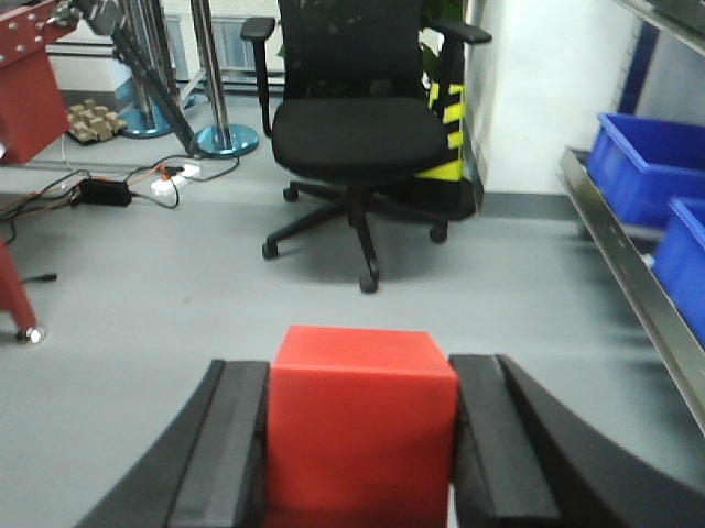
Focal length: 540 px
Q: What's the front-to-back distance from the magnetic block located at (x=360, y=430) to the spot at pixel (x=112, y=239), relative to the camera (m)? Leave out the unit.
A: 1.78
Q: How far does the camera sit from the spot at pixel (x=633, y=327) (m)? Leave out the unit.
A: 1.51
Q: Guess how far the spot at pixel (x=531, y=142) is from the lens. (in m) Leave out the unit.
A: 1.82
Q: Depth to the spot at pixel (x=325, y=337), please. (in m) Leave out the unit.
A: 0.11
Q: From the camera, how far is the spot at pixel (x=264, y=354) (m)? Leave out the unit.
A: 1.42
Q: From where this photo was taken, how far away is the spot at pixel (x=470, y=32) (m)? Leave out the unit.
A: 1.48
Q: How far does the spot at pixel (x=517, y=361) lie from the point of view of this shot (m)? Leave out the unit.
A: 1.41
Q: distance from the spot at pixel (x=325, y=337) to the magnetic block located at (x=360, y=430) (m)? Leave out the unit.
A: 0.02
